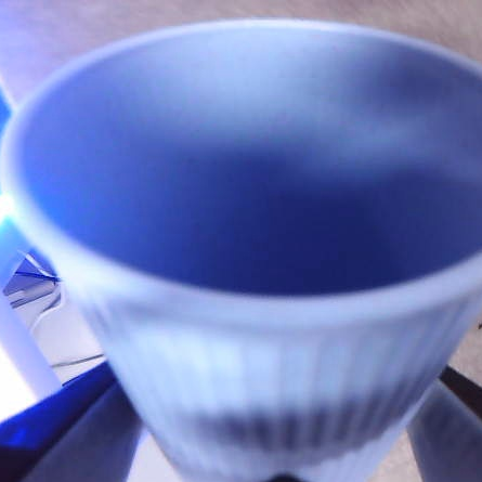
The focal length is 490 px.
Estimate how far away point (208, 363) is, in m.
0.06
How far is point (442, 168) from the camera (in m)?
0.09
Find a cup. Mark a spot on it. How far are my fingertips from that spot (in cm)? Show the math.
Where the fingertips would meet: at (276, 352), depth ≈ 13.4 cm
Cup: at (279, 210), depth ≈ 12.0 cm
Forward = object depth - fingertip depth = 12.0 - 13.4 = -1.4 cm
Right of the fingertips ≈ 0.1 cm
Down from the fingertips ≈ -3.8 cm
Distance = √(forward² + right² + down²) = √((-1.4)² + 0.1² + (-3.8)²) = 4.1 cm
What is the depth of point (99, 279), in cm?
5.9
